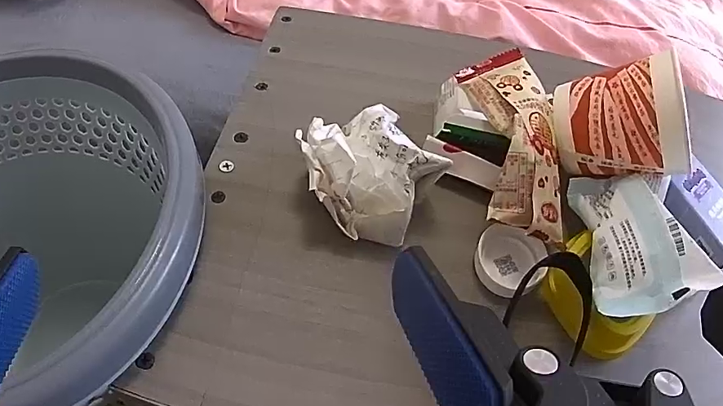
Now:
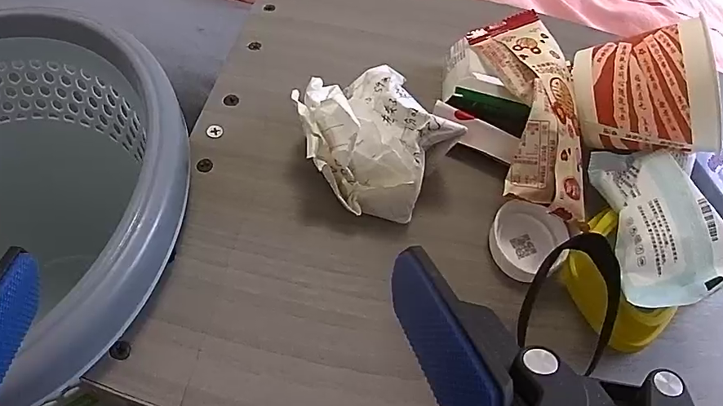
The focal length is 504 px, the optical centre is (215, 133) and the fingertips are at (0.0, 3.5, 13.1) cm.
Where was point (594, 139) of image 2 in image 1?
[572, 167]
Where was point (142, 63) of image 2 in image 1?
[157, 101]
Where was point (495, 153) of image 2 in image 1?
[480, 182]
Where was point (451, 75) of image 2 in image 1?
[441, 111]
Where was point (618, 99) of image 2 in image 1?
[593, 130]
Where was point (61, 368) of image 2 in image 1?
[90, 378]
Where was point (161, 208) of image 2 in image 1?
[181, 235]
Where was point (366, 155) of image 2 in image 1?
[362, 187]
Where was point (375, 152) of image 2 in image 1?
[370, 184]
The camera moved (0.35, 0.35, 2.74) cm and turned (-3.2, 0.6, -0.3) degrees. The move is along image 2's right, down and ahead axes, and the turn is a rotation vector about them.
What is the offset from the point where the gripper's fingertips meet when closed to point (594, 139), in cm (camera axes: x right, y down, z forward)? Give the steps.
In image 1: (572, 167)
Lens distortion: too large to triangulate
Depth by eye: about 19.8 cm
Right of the camera: about 18.8 cm
Down from the camera: about 0.3 cm
Offset = (right, down, depth) - fingertips = (18.8, 0.3, 19.8) - (0.0, 3.5, 13.1) = (18.8, -3.2, 6.7) cm
Between the fingers? no
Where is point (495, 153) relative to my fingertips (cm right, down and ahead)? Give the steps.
In image 1: (480, 182)
Lens distortion: too large to triangulate
Depth by eye: about 22.1 cm
Right of the camera: about 13.8 cm
Down from the camera: about 1.0 cm
Offset = (right, down, depth) - fingertips = (13.8, 1.0, 22.1) - (0.0, 3.5, 13.1) = (13.8, -2.5, 9.0) cm
Between the fingers? no
